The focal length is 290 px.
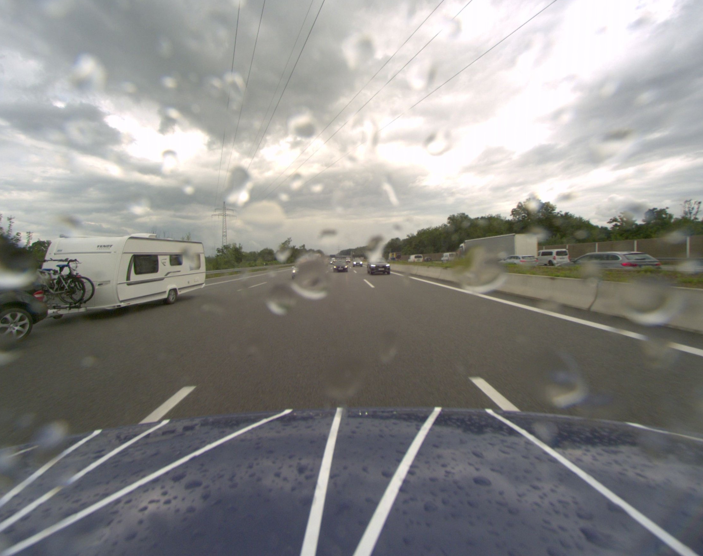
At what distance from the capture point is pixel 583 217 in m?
63.6

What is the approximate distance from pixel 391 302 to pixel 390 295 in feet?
6.63

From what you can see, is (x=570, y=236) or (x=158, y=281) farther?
(x=570, y=236)

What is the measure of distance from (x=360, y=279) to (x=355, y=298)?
10.6m

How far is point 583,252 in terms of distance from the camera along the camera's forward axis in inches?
1657

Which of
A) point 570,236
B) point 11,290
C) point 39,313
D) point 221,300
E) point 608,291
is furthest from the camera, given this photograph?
point 570,236

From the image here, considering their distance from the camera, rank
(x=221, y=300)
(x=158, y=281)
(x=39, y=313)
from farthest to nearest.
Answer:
(x=221, y=300)
(x=158, y=281)
(x=39, y=313)

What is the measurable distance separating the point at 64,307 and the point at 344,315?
7799 millimetres

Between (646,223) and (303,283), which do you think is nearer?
(303,283)

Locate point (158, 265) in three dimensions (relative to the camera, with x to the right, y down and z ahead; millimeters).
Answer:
(-6907, -457, 10032)

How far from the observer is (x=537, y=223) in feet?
195

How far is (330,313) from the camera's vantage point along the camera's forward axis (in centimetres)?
884

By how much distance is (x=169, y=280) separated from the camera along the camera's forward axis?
10699 mm

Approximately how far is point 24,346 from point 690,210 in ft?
183

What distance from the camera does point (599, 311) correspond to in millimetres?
7588

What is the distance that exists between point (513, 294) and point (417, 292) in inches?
156

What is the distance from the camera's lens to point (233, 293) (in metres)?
15.1

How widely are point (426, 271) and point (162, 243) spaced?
1813 cm

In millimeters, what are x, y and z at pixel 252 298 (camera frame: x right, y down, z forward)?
(-4432, 893, 12785)

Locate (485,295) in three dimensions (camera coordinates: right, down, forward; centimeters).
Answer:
(557, 71, 1242)

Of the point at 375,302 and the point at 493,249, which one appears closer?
the point at 375,302

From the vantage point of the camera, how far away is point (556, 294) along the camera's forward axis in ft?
30.3

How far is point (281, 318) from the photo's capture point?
8.29 meters
